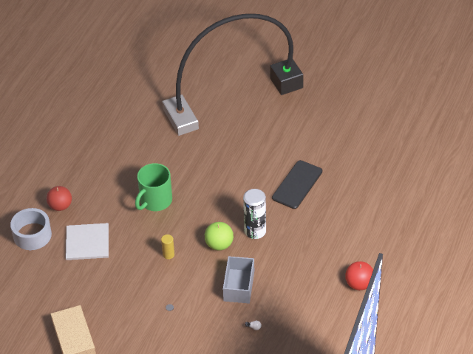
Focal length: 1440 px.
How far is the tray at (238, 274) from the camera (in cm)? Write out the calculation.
True span ~ 11.0 cm
Opposite edges: (236, 301), (240, 257)
Span in pixels = sqrt((240 - 236)**2 + (301 - 257)**2) = 44 px
Distance = focal length * true span / span in pixels = 1440 * 11.0 / 44 = 360.0 cm
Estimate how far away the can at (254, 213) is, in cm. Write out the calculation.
True span ~ 5.1 cm
Opposite edges: (244, 213), (265, 213)
Span in pixels = 265 - 244 = 21 px
Distance = focal length * true span / span in pixels = 1440 * 5.1 / 21 = 349.7 cm
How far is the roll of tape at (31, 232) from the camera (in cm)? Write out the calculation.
True span ~ 10.5 cm
Opposite edges: (27, 208), (35, 249)
Span in pixels = sqrt((35 - 27)**2 + (249 - 208)**2) = 42 px
Distance = focal length * true span / span in pixels = 1440 * 10.5 / 42 = 360.0 cm
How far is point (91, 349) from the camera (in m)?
3.261
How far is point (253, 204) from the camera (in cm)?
340.0
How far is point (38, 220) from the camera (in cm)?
354.0
